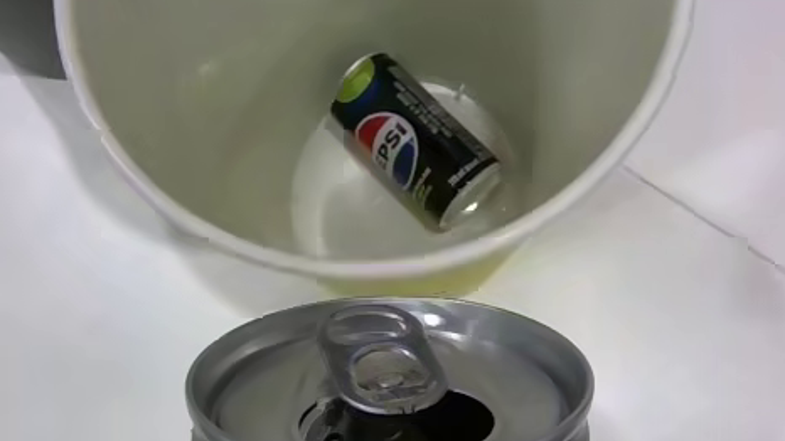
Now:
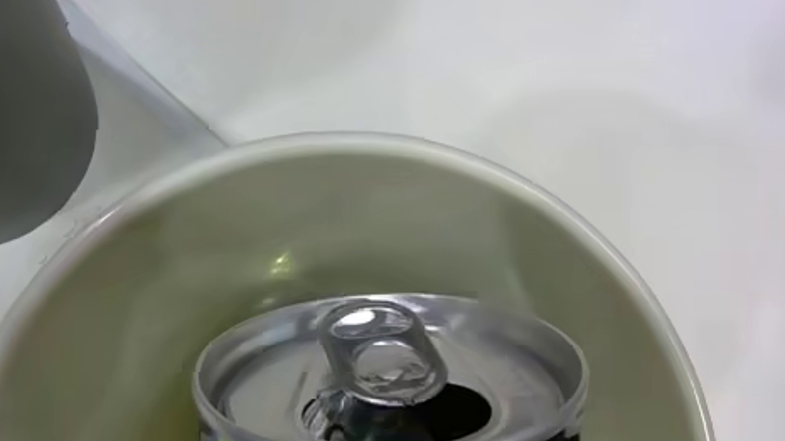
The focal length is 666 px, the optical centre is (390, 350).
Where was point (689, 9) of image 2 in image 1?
out of view
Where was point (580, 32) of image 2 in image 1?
out of view
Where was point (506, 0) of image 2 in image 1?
out of view
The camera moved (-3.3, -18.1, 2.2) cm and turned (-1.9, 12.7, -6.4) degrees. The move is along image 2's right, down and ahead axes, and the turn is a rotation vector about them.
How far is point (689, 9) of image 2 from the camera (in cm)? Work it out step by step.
Same point in image 1: out of view, so can't triangulate
Estimated depth ≈ 44.9 cm
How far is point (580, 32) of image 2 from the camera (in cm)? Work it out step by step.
Same point in image 1: out of view, so can't triangulate
Estimated depth ≈ 43.7 cm
